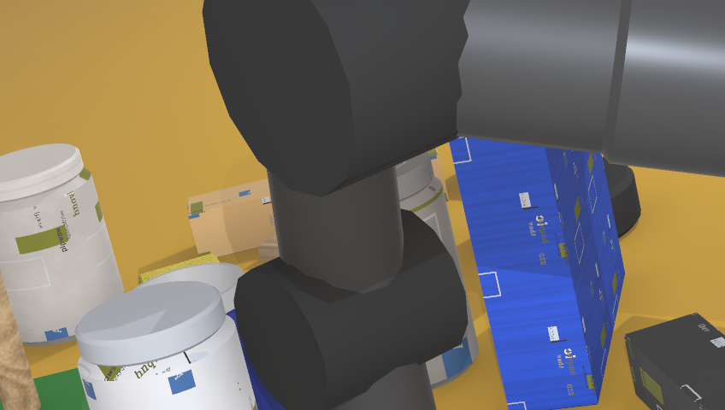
Camera-to-jar at [53, 243] range?
[A] 1.43 m
[B] 2.75 m

A

The surface at [12, 277] — depth?
[A] 5.83 m
[B] 3.66 m
[C] 1.44 m
[D] 2.29 m

C

camera distance: the surface at [20, 136] less than the surface at [229, 295]?
[A] No
[B] Yes

A

depth of the surface at [192, 253]
[A] 0.82 m
[B] 0.22 m
[C] 1.58 m
[D] 0.43 m

C

What's the distance to the surface at [674, 213] from the camera position?
[A] 1.42 m
[B] 0.90 m

A

What's the range from the camera to the surface at [12, 405]?
[A] 5.98 m
[B] 2.79 m
[C] 1.30 m

C

What's the range from the camera to the surface at [483, 232]?
[A] 4.16 m
[B] 2.18 m
[C] 7.94 m
[D] 1.14 m

D

